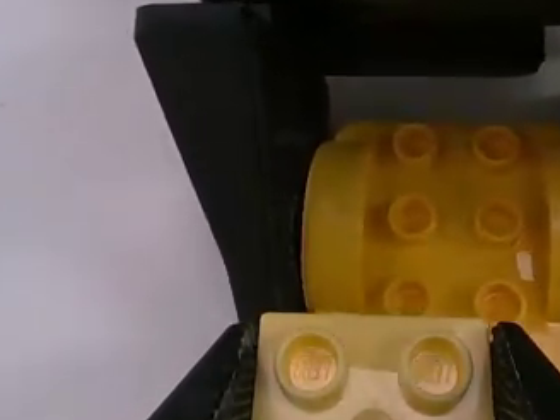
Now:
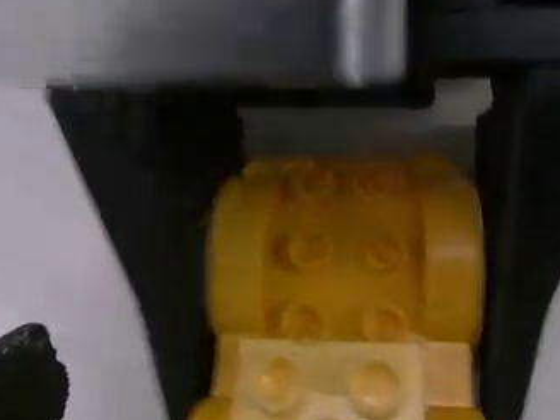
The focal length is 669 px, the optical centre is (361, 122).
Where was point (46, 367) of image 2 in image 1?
on the gripper
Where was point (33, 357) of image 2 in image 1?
on the gripper
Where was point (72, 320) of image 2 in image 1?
[126, 316]
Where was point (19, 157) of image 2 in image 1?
[70, 144]
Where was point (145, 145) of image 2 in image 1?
moved
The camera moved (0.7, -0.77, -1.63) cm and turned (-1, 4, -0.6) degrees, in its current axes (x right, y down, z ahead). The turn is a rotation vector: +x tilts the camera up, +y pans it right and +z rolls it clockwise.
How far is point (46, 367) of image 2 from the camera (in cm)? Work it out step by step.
Same point in image 1: it moves with the camera, so can't triangulate
Estimated depth ≈ 9.0 cm
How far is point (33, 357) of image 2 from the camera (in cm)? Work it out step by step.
Same point in image 1: it moves with the camera, so can't triangulate
Estimated depth ≈ 8.6 cm
